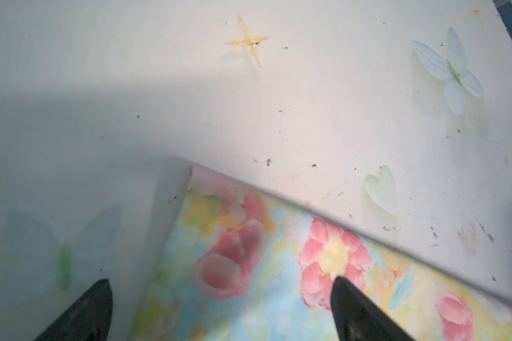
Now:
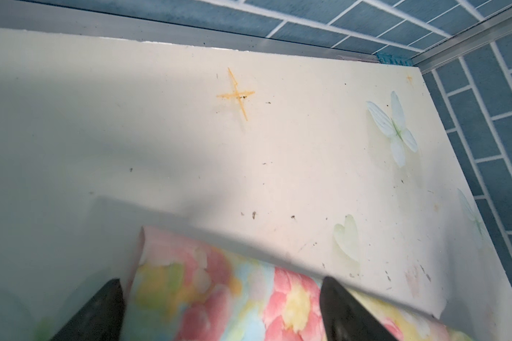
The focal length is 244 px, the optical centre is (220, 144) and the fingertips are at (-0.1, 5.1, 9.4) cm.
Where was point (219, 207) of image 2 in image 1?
[229, 153]
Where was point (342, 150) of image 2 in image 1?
[378, 96]
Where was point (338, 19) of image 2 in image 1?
out of view
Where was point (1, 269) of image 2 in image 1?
[28, 199]
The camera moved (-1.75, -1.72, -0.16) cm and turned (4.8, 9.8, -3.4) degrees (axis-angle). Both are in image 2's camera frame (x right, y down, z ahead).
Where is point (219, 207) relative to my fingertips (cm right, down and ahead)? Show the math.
Match in image 1: (229, 153)
Lens distortion: small, but non-square pixels can throw off triangulation
Estimated depth ~ 13.7 cm
Right of the camera ~ -0.1 cm
Down from the camera ~ 3.3 cm
From the fingertips = (right, down, depth) - fingertips = (-0.1, 3.3, 13.7) - (-0.1, 5.1, 9.4) = (0.0, -1.8, 4.3) cm
Between the fingers? no
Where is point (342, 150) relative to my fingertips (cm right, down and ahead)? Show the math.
Match in image 1: (378, 96)
Lens distortion: small, but non-square pixels can throw off triangulation
Estimated depth ~ 22.8 cm
Right of the camera = (x - centre x) * depth / focal length = (342 - 220) * 22.8 / 244 = 11.4 cm
Down from the camera = (y - centre y) * depth / focal length = (150 - 144) * 22.8 / 244 = 0.6 cm
From the fingertips = (right, down, depth) - fingertips = (11.4, 0.6, 22.8) - (-0.1, 5.1, 9.4) = (11.5, -4.5, 13.4) cm
Between the fingers? no
